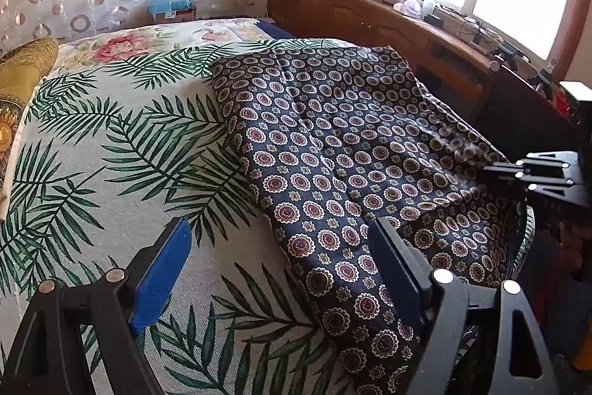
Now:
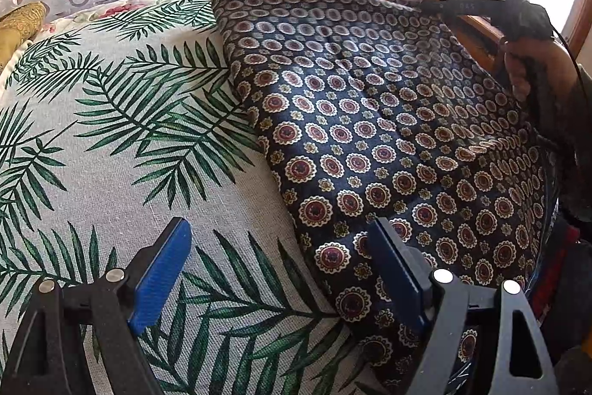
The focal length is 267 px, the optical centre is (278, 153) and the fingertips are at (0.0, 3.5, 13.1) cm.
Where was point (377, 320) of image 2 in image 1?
[354, 335]
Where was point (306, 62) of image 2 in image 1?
[290, 122]
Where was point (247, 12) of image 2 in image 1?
[244, 71]
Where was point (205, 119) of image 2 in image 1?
[221, 171]
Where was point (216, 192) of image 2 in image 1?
[235, 233]
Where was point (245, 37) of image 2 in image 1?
[242, 91]
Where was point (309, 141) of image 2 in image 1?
[293, 190]
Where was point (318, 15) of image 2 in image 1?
[305, 77]
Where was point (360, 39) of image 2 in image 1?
[340, 100]
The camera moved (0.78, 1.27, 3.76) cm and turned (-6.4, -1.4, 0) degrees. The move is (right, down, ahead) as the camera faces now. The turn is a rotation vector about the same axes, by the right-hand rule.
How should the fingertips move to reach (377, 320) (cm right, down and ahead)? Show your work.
Same point in image 1: (354, 335)
Lens distortion: too large to triangulate
Estimated depth: about 8.8 cm
Right of the camera: about 4.0 cm
Down from the camera: about 6.8 cm
From the fingertips = (right, down, depth) - fingertips = (4.0, 6.8, 8.8) - (0.0, 3.5, 13.1) = (4.0, 3.3, -4.3) cm
Would closing now pinch that exact spot? no
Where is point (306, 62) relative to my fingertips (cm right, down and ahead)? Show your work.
Same point in image 1: (290, 122)
Lens distortion: too large to triangulate
Estimated depth: about 19.0 cm
Right of the camera: about 2.0 cm
Down from the camera: about -6.8 cm
From the fingertips = (right, down, depth) - fingertips = (2.0, -6.8, 19.0) - (0.0, 3.5, 13.1) = (2.0, -10.3, 5.9) cm
Would closing now pinch that exact spot? no
